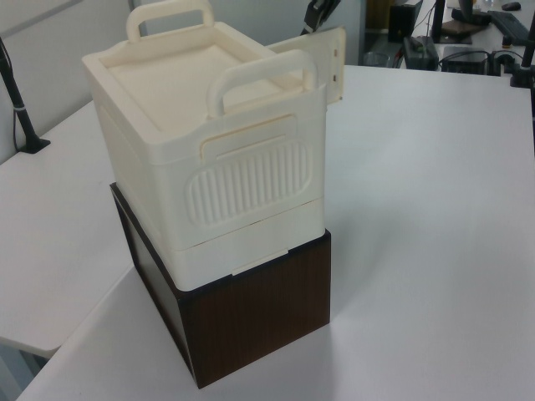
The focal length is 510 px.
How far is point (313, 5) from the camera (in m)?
0.927
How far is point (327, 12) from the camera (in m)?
0.964
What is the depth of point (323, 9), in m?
0.954
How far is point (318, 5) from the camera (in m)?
0.928
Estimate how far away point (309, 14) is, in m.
0.947
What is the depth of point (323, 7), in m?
0.946
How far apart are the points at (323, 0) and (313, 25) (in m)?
0.053
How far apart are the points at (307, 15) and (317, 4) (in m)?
0.033
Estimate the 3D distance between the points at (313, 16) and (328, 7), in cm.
3.7
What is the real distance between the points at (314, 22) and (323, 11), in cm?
2.8
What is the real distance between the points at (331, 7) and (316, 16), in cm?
4.1
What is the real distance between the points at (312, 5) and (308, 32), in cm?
8.2
